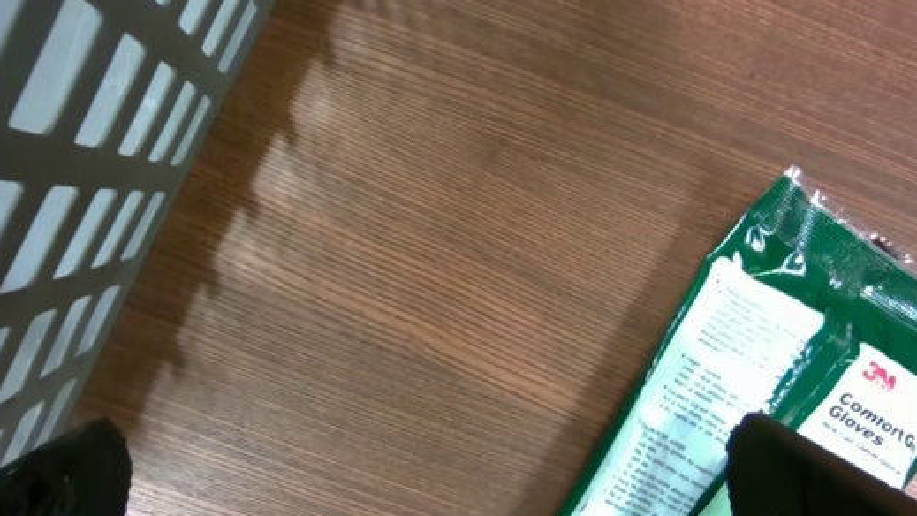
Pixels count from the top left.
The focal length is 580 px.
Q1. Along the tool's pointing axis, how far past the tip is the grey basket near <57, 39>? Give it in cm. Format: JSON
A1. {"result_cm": 3.7}

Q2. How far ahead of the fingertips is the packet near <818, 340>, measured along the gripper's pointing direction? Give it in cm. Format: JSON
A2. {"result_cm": 13.0}

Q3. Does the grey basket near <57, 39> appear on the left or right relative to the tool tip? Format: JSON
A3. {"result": "left"}

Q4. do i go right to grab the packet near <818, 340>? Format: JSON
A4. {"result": true}

